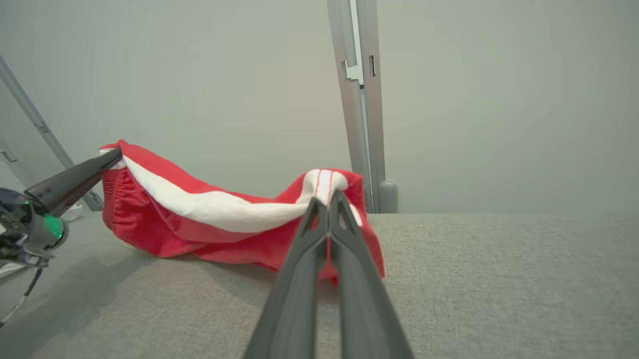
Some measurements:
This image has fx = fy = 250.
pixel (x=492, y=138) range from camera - 43.9 cm
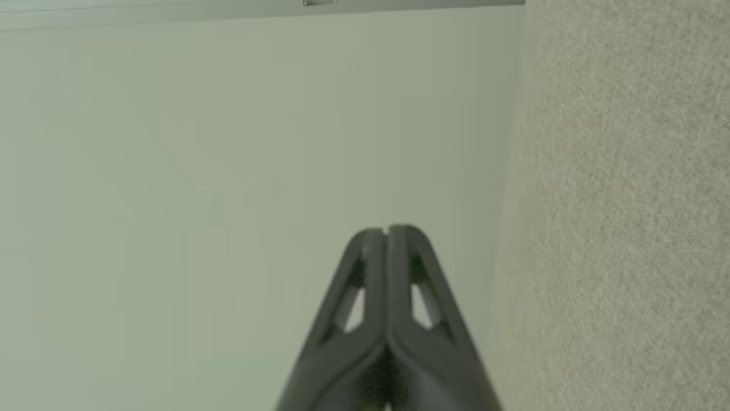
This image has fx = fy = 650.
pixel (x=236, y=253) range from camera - 84.3 cm
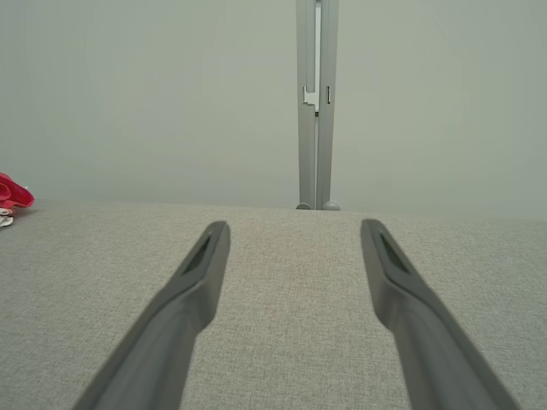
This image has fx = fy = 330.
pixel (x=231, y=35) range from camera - 65.3 cm
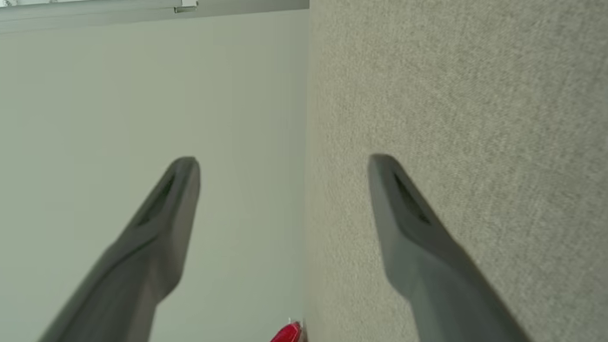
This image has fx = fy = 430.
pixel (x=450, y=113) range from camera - 18.4 cm
